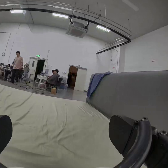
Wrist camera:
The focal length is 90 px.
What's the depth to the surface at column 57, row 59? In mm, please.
6778 millimeters.
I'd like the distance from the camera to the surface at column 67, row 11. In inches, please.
163.0 inches.
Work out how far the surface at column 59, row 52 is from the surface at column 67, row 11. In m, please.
3.525 meters.
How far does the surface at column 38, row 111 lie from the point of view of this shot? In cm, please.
66.5 centimeters.
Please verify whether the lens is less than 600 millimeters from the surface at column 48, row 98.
No.
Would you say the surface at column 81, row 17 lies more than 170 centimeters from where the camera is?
Yes.
